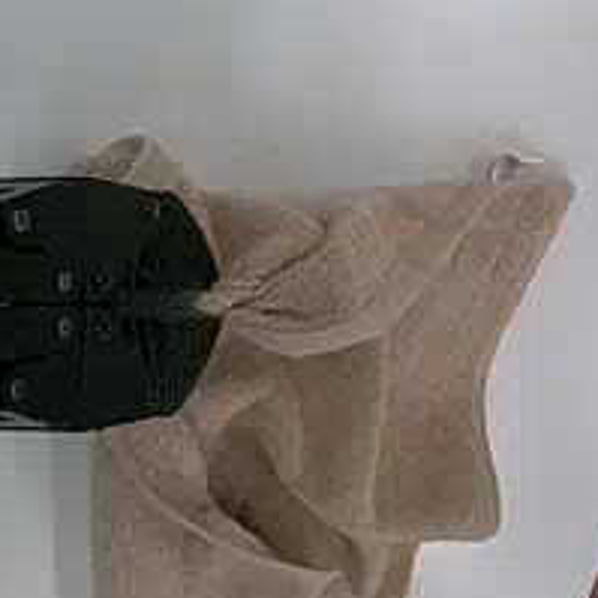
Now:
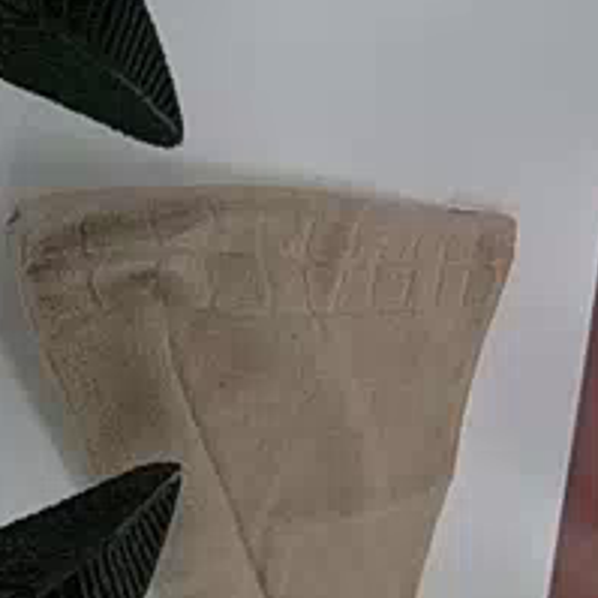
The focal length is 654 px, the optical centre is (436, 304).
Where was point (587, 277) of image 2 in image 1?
out of view
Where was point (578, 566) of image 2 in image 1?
out of view
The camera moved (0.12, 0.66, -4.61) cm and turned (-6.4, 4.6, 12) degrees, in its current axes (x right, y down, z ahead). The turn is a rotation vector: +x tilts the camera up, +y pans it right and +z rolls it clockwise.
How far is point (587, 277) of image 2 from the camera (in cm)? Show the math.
Same point in image 1: out of view, so can't triangulate
Depth ≈ 59.7 cm
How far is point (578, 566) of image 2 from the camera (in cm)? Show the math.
Same point in image 1: out of view, so can't triangulate
Depth ≈ 323.2 cm
